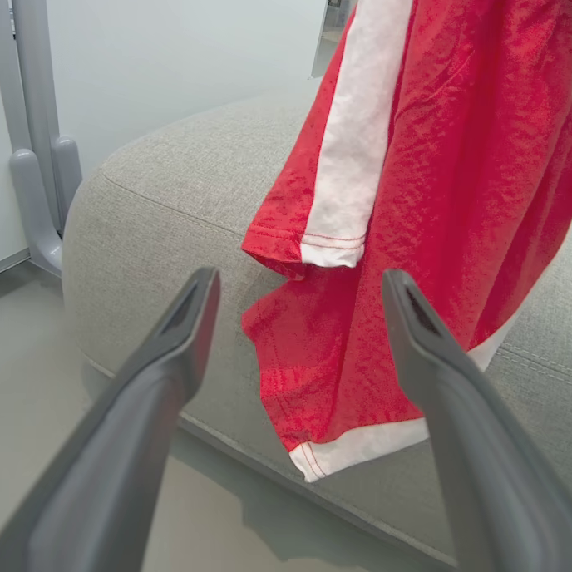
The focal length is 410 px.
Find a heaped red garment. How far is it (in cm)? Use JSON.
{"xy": [431, 179], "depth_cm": 20.1}
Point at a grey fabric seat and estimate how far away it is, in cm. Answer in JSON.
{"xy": [165, 207], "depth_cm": 34.8}
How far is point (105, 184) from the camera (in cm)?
37.4
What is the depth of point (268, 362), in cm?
29.6
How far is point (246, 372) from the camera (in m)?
0.342
